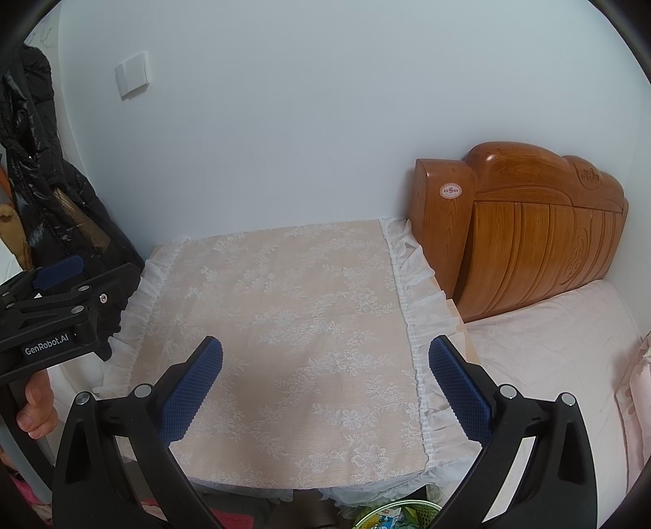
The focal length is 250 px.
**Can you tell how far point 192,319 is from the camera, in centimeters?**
Maybe 45.8 cm.

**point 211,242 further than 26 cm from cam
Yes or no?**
Yes

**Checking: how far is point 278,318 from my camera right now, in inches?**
Looks like 18.0 in.

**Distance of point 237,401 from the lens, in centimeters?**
Roughly 33.9 cm.

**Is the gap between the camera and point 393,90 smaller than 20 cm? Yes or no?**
No

